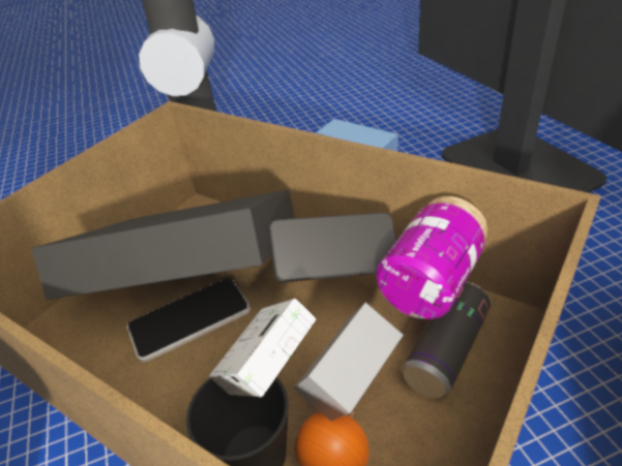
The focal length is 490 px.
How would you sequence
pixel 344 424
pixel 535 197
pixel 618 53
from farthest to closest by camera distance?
1. pixel 618 53
2. pixel 535 197
3. pixel 344 424

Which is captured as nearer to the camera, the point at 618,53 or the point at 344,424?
the point at 344,424

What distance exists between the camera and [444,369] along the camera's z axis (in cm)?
48.8

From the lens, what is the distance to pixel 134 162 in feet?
2.391

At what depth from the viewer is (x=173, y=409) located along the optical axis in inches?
21.10

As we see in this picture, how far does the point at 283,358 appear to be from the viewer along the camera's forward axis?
1.344ft

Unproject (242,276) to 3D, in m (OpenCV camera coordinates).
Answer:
(-0.096, 0.061, 0.687)

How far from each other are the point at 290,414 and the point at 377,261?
7.41 inches

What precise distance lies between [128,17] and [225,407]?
175.1cm

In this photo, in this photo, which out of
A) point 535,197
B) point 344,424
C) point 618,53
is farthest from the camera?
point 618,53

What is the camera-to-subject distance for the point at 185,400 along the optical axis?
21.40 inches

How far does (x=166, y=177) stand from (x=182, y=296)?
0.222 metres

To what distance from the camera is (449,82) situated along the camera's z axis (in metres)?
1.107

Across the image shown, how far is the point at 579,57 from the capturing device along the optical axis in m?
0.647

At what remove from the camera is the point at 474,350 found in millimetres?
557

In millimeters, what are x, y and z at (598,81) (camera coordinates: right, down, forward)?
(366, -193, 633)

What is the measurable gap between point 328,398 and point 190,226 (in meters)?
0.214

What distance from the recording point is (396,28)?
4.641 ft

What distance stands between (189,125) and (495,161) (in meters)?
0.501

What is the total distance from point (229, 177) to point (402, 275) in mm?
391

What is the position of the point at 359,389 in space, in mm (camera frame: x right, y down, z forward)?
(41, 130, 410)

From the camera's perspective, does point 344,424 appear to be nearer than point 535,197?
Yes

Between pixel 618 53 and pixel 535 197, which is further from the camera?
pixel 618 53
